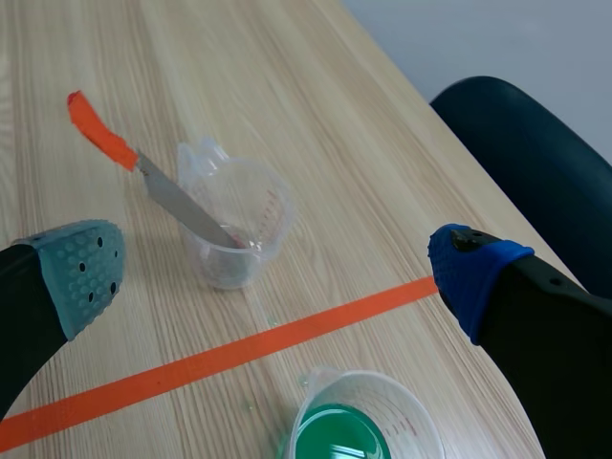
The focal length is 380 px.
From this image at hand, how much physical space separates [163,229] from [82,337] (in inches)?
4.60

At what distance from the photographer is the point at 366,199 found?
454 mm

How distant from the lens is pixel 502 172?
55.7 cm

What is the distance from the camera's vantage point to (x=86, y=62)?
0.47 m

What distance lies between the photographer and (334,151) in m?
0.49

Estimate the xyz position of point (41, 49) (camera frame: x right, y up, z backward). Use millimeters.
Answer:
(-337, 223, -460)

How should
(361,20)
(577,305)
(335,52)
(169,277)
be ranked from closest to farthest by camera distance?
(577,305) → (169,277) → (335,52) → (361,20)

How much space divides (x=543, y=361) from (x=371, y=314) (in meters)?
0.29

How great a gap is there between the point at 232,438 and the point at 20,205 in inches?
11.02

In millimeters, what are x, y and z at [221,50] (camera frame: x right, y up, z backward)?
(-135, 265, -555)

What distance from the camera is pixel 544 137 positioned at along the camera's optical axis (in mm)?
532

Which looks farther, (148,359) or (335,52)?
(335,52)

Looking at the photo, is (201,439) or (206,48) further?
(206,48)

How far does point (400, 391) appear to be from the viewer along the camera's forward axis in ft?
0.79

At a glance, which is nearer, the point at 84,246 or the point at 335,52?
the point at 84,246

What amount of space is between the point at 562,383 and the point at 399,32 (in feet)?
2.84

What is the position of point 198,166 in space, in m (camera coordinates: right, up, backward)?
(-0.095, 0.052, -0.315)

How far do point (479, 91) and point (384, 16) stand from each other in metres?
0.33

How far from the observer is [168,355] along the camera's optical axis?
0.30 m

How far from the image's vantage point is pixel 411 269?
0.41 metres

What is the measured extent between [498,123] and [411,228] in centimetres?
25.6

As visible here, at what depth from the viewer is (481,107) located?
572 millimetres

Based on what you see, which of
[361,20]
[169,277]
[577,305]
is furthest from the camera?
[361,20]
